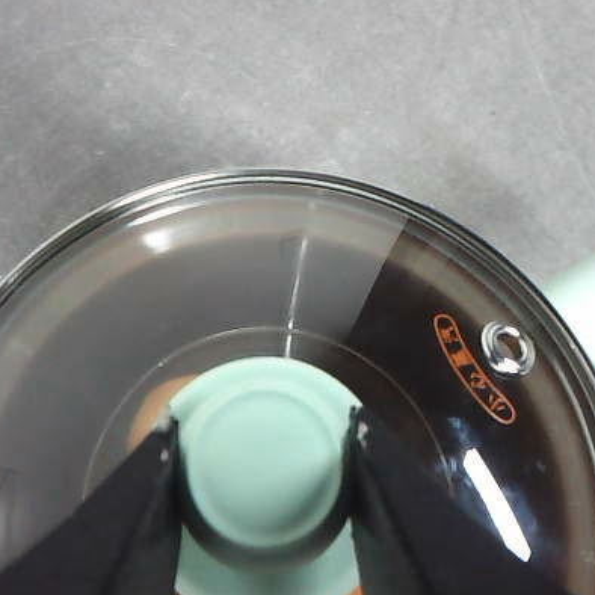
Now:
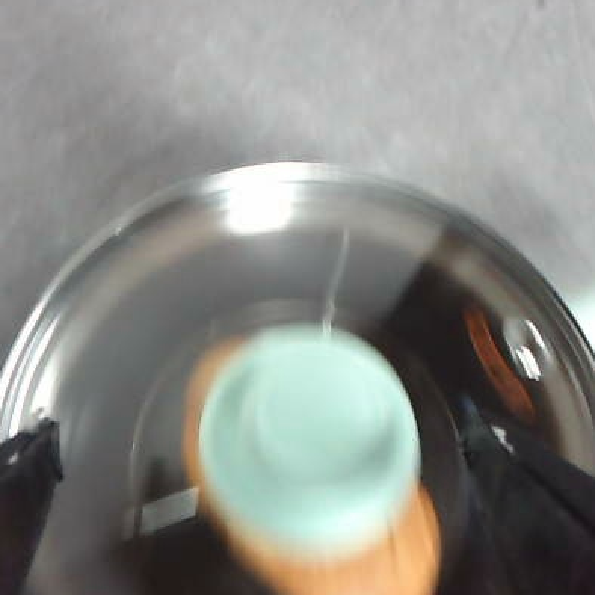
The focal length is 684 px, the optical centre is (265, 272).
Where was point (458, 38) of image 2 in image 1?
[396, 22]
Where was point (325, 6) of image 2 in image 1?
[255, 3]
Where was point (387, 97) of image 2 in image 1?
[329, 91]
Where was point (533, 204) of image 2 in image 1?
[493, 186]
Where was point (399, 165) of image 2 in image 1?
[350, 160]
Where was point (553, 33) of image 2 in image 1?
[493, 7]
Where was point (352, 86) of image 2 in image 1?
[292, 84]
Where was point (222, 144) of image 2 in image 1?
[162, 159]
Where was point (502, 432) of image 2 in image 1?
on the gripper
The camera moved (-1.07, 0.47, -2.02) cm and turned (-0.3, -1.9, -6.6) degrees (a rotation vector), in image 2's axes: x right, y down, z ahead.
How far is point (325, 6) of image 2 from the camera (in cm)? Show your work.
In image 1: (255, 3)
Lens distortion: small
Corrected for the turn = (255, 3) rotated by (0.3, 1.9, 6.6) degrees = (309, 1)
Disparity in x = 309 - 325 = -16 px
Pixels from centre = 309 - 265 = 44 px
Depth = (focal length * move right - pixels from centre * move ahead) / disparity = (684 * (-1.07) - 44 * (-2.02)) / (-16) = (-731.88 - (-88.88)) / (-16) = -643 / (-16) = 40.2 cm
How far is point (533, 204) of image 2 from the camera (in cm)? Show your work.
In image 1: (493, 186)
Lens distortion: small
Corrected for the turn = (493, 186) rotated by (0.3, 1.9, 6.6) degrees = (527, 210)
Disparity in x = 527 - 533 = -6 px, too small to triangulate
Estimated depth: about 35.7 cm
